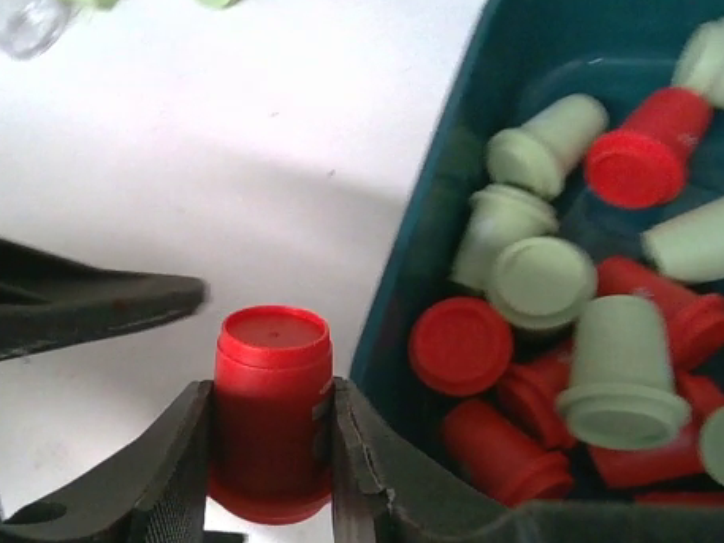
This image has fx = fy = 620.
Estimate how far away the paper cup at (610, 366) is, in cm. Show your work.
Real size: about 5.0 cm
Opposite edges: (591, 302), (636, 449)
Apparent size = sqrt((636 - 591)^2 + (449 - 302)^2) = 154 px
Distance = focal length * real size / apparent size = 620 * 5.0 / 154 = 20.1 cm
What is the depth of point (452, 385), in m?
0.231
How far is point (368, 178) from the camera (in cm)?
31.9
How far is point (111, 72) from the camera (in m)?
0.422
